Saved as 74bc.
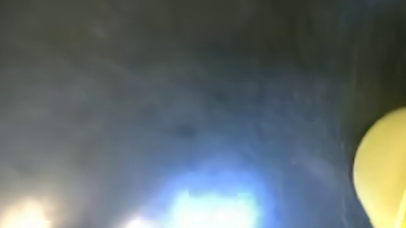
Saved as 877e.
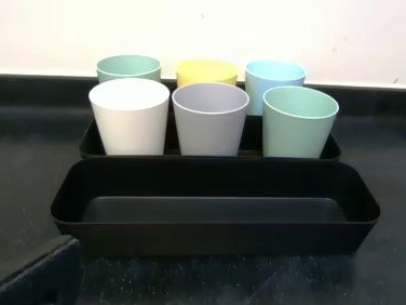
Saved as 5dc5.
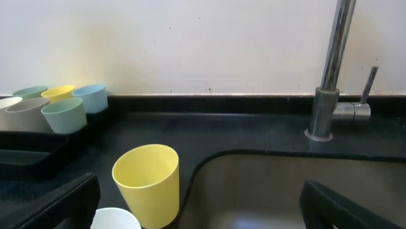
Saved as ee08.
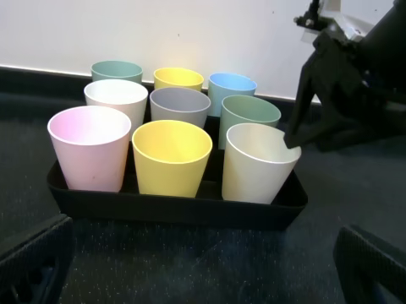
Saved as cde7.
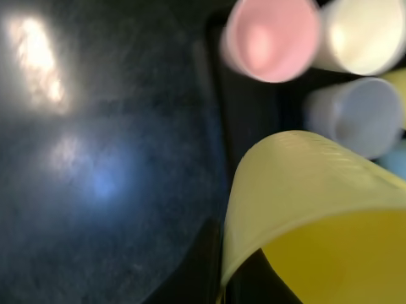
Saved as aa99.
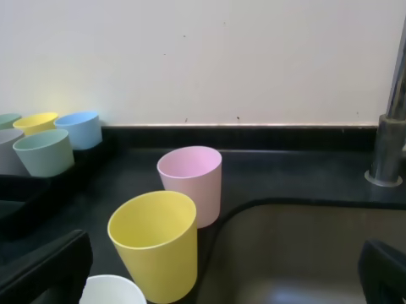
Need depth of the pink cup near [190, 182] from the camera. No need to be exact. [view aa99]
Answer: 30 centimetres
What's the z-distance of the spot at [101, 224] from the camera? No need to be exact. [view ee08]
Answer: 28 centimetres
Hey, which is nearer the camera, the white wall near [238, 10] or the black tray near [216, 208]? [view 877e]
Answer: the black tray
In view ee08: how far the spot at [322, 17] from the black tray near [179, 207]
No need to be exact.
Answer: 22 centimetres
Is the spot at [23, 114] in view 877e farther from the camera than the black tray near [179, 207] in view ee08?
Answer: yes
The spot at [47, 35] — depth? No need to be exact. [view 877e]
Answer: 50 centimetres
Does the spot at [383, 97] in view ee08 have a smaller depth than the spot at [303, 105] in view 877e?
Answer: yes
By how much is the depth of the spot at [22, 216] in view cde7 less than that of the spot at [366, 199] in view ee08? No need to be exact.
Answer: 8 centimetres
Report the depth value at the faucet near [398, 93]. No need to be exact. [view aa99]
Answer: 32 centimetres
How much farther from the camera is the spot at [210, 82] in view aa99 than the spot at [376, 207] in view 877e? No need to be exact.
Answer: 21 centimetres
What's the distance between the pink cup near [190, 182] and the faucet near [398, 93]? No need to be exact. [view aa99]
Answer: 28 centimetres
